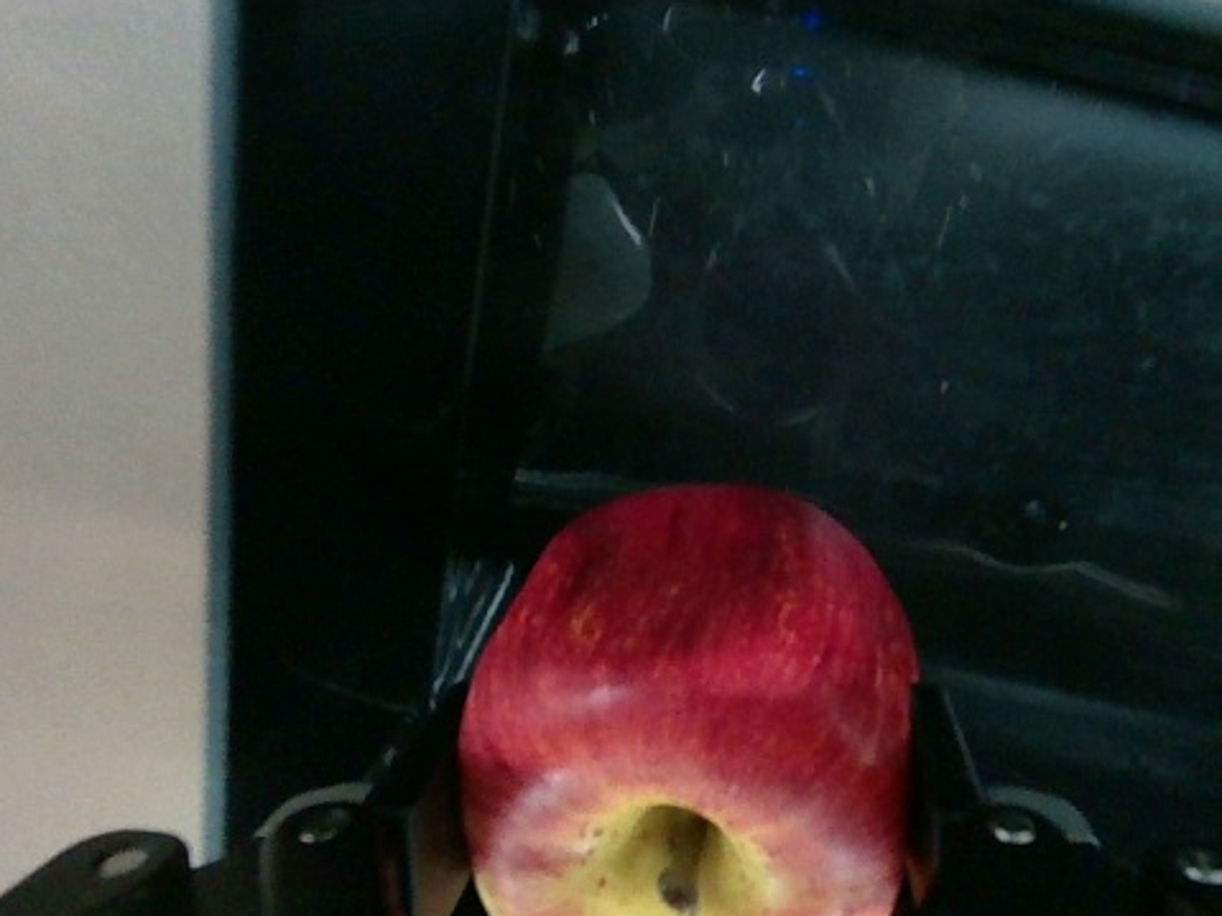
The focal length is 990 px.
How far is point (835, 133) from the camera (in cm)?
22.7
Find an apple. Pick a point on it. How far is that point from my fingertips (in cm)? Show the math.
Where the fingertips would meet: pixel (696, 762), depth ≈ 16.4 cm
Apple: pixel (684, 720), depth ≈ 12.5 cm
Forward = object depth − fingertip depth = 12.5 − 16.4 = -3.9 cm
Right of the fingertips ≈ 0.1 cm
Down from the fingertips ≈ -2.0 cm
Distance = √(forward² + right² + down²) = √((-3.9)² + 0.1² + (-2.0)²) = 4.4 cm
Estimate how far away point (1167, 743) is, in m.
0.278
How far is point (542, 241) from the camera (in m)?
0.241
